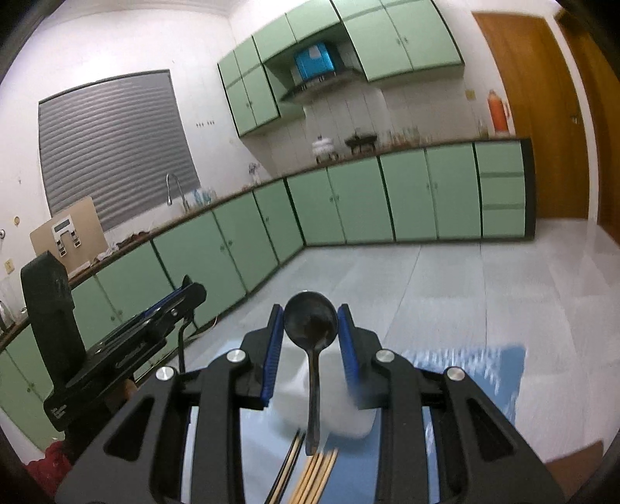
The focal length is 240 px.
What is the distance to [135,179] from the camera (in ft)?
4.985

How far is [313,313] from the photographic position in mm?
125

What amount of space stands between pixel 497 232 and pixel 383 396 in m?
1.872

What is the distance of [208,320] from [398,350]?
4.154 ft

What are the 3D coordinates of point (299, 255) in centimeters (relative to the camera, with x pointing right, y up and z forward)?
(-11.0, -1.8, 234.7)

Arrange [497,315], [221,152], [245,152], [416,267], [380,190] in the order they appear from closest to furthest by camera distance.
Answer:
[497,315] → [416,267] → [380,190] → [221,152] → [245,152]

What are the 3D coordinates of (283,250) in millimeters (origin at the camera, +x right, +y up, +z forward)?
(-254, 33, 2168)

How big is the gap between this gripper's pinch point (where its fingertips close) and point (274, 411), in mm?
302

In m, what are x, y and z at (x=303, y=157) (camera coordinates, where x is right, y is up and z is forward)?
(-0.088, 1.100, 2.570)

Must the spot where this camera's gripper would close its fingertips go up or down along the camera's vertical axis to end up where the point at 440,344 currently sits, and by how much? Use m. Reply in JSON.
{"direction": "down", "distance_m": 0.364}

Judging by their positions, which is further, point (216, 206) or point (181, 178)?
point (181, 178)

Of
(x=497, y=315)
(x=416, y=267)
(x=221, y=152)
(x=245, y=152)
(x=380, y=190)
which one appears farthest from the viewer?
(x=245, y=152)

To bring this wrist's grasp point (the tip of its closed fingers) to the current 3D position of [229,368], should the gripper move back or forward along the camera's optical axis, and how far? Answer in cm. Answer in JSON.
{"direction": "back", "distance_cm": 5.7}

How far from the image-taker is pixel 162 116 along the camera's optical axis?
63.99 inches

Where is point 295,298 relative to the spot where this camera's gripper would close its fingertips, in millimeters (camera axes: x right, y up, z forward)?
(-9, 12, 0)

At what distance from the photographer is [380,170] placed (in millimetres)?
1668

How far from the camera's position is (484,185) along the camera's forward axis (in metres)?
1.266

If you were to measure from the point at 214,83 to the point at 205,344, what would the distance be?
2632 mm

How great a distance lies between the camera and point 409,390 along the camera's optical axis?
2.43 inches

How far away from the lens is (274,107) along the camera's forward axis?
196.0cm

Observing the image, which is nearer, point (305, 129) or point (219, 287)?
point (219, 287)

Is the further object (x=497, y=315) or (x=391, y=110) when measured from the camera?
(x=391, y=110)

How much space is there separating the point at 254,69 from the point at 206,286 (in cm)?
211.2

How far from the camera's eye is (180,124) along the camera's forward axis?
1.787 m

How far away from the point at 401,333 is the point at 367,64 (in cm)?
184.5

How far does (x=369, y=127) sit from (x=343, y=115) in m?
0.301

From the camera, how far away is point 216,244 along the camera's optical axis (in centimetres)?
158.1
